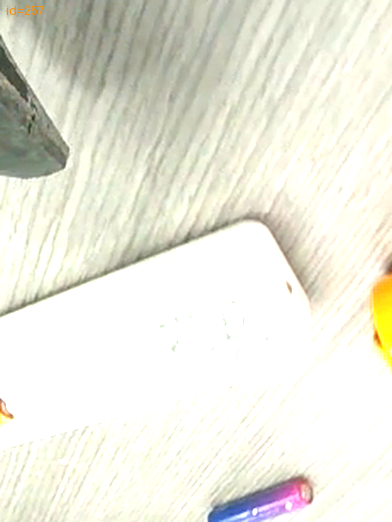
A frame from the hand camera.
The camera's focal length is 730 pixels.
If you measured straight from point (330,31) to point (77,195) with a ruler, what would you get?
approx. 69mm
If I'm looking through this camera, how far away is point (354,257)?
approx. 191mm
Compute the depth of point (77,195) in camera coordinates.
approx. 184mm
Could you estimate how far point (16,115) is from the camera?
approx. 120mm
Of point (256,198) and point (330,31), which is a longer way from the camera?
point (256,198)
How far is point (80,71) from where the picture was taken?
approx. 163mm
